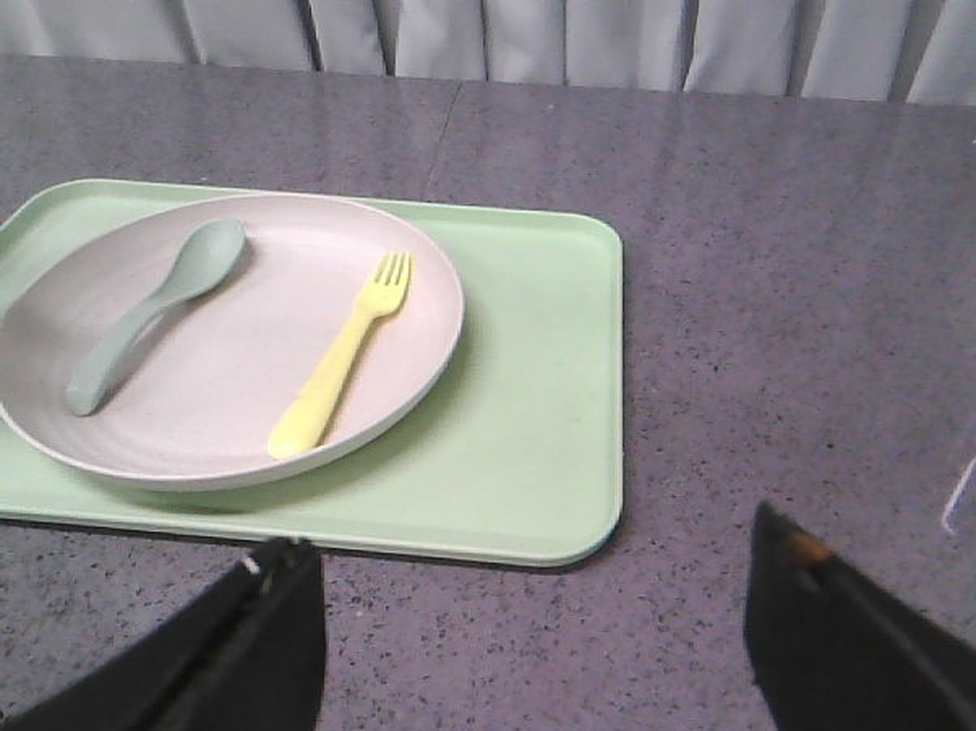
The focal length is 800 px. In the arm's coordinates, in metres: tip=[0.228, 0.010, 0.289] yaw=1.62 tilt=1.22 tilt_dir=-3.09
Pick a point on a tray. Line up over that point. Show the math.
Tray: pixel (503, 470)
Where the gripper would land: below the image
Gap right in the image ≈ -0.012 m
Gap up in the image ≈ 0.179 m
Image right, in the arm's axes = (cos(yaw), sin(yaw)) = (cos(1.62), sin(1.62)) = (-0.049, 0.999)
Image up, in the arm's axes = (-sin(yaw), cos(yaw)) = (-0.999, -0.049)
Move = gap right × image right + gap up × image up = -0.012 × (-0.049, 0.999) + 0.179 × (-0.999, -0.049) = (-0.178, -0.021) m
Target = tip + move = (0.228, 0.010) + (-0.178, -0.021) = (0.050, -0.011) m
Length of the move = √((-0.178)² + (-0.021)²) = 0.179 m
Lined up to begin with (within 0.02 m)? 0.179 ≥ 0.02, so no
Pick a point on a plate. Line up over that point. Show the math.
Plate: pixel (218, 368)
Where the gripper would land: below the image
Gap right in the image ≈ -0.159 m
Gap up in the image ≈ 0.245 m
Image right, in the arm's axes = (cos(yaw), sin(yaw)) = (cos(1.62), sin(1.62)) = (-0.049, 0.999)
Image up, in the arm's axes = (-sin(yaw), cos(yaw)) = (-0.999, -0.049)
Move = gap right × image right + gap up × image up = -0.159 × (-0.049, 0.999) + 0.245 × (-0.999, -0.049) = (-0.237, -0.171) m
Target = tip + move = (0.228, 0.010) + (-0.237, -0.171) = (-0.009, -0.161) m
Length of the move = √((-0.237)² + (-0.171)²) = 0.292 m
Lined up to begin with (within 0.02 m)? 0.292 ≥ 0.02, so no
